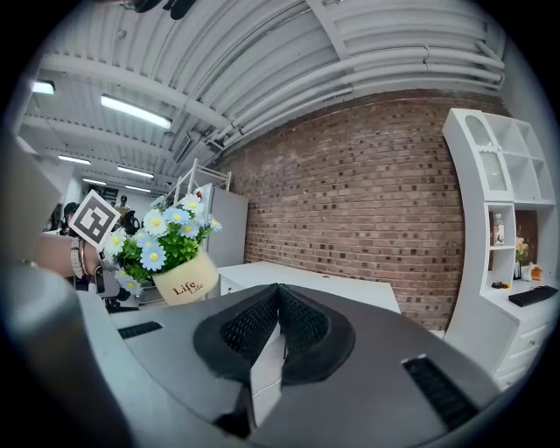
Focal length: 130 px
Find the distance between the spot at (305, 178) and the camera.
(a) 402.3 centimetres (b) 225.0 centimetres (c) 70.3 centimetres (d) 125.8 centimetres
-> (d)
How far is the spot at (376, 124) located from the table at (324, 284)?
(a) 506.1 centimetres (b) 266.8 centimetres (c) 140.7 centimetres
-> (c)
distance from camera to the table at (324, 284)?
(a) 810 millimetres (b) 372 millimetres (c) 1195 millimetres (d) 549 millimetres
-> (a)
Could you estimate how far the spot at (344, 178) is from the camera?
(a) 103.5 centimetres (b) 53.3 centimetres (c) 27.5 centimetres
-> (a)
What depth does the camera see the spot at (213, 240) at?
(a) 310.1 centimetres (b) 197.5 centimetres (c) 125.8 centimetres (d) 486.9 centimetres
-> (c)
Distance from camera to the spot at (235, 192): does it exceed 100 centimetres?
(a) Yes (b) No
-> (a)
